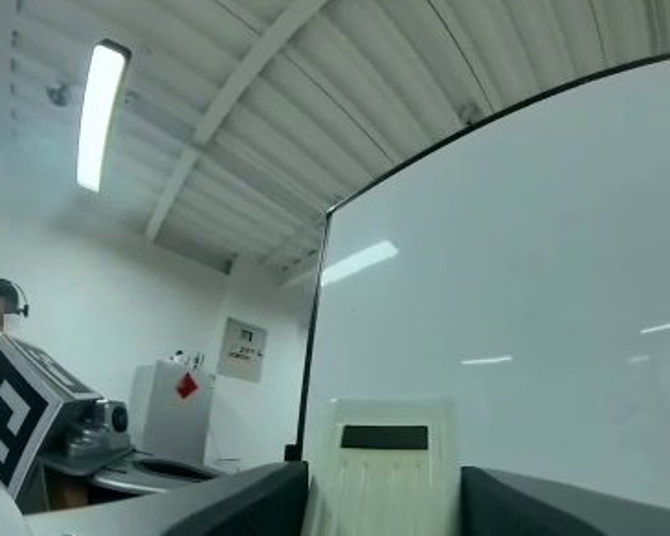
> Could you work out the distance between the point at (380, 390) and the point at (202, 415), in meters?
approximately 1.998 meters
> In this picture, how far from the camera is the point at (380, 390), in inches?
approximately 14.3 inches
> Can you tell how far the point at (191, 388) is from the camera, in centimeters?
approximately 182.7 centimeters
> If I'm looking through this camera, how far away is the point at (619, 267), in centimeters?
approximately 20.2 centimeters
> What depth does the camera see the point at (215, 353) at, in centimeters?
approximately 239.6 centimeters
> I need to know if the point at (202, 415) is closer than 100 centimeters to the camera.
no
